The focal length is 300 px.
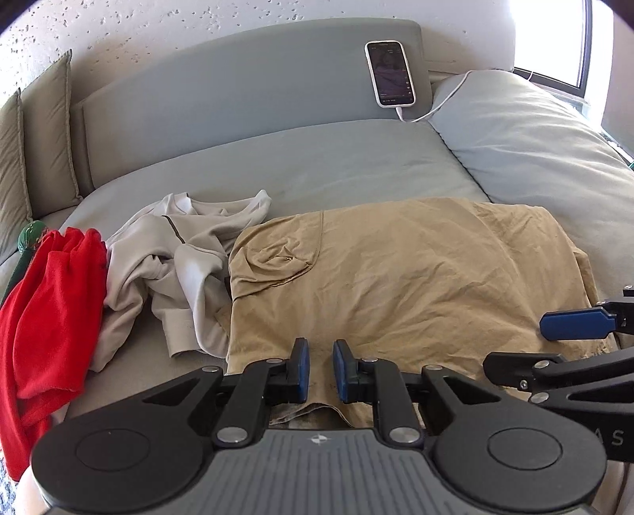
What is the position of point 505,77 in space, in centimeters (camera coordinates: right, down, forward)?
(42.3, -45.7, 45.4)

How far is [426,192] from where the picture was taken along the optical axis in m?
0.342

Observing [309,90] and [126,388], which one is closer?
[126,388]

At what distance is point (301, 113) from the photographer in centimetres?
54.6

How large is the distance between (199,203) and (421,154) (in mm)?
340

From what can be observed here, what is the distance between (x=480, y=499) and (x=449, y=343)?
130mm

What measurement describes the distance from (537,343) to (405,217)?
5.28 inches

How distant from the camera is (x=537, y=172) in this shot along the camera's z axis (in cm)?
28.8

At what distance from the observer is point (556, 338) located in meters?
0.141

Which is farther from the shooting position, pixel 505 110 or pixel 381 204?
pixel 505 110

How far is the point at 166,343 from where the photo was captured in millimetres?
201

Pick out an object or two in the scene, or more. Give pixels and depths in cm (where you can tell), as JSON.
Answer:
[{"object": "tan garment", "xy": [416, 277], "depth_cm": 17.8}, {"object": "phone", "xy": [390, 73], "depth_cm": 49.2}, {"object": "red garment", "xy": [52, 309]}, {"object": "crumpled beige garment", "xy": [174, 262], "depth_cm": 20.9}, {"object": "sofa backrest", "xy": [238, 87], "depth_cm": 52.0}, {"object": "large grey cushion", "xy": [535, 139], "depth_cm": 31.3}]

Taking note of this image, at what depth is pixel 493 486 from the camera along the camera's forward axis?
3.8 centimetres

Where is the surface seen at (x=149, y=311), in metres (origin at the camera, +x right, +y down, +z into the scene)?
(-0.146, 0.029, 0.221)

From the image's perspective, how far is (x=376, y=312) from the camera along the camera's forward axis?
0.172 metres

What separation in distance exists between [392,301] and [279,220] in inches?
4.35

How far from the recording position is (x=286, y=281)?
18.6cm
